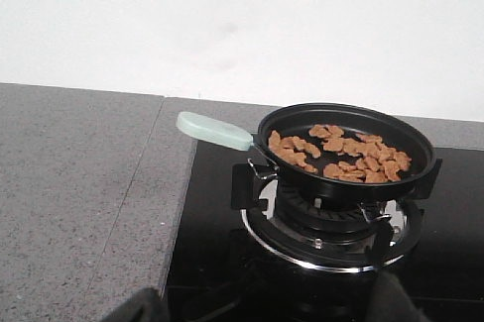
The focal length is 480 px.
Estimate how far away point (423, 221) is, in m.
0.509
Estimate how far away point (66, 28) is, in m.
0.638
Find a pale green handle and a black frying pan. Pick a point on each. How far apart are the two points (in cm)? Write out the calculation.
Pale green handle: at (208, 129), depth ≈ 37.7 cm
Black frying pan: at (294, 119), depth ≈ 49.6 cm
Offset across the image ≈ 7.7 cm
Depth offset = 49.6 − 37.7 = 11.9 cm
Straight-line distance = √(offset across the image² + depth offset²) = √(7.7² + 11.9²) = 14.2 cm
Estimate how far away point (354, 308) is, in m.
0.398
